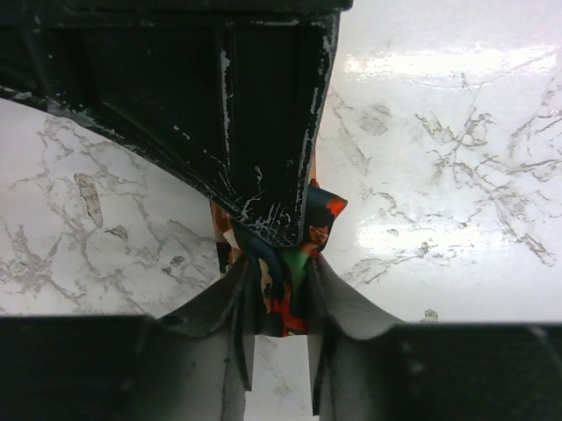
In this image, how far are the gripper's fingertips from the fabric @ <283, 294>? The fabric @ <283, 294> is located 2.6 centimeters from the end effector's fingertips.
